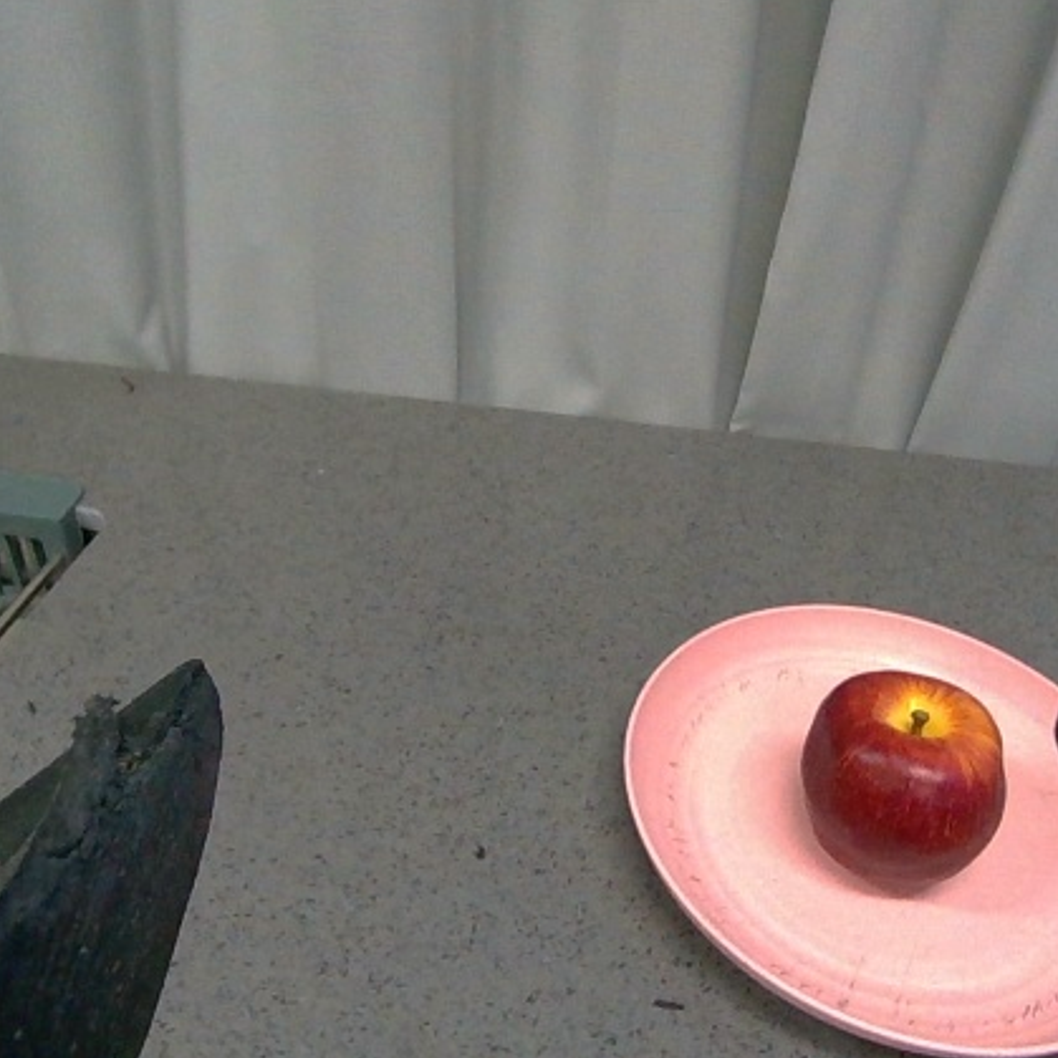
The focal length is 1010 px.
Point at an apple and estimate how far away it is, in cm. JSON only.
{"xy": [905, 786], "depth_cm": 36.5}
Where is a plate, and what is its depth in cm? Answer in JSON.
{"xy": [996, 963], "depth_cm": 37.9}
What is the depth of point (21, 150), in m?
0.672
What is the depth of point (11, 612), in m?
0.595
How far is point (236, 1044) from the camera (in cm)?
34.3
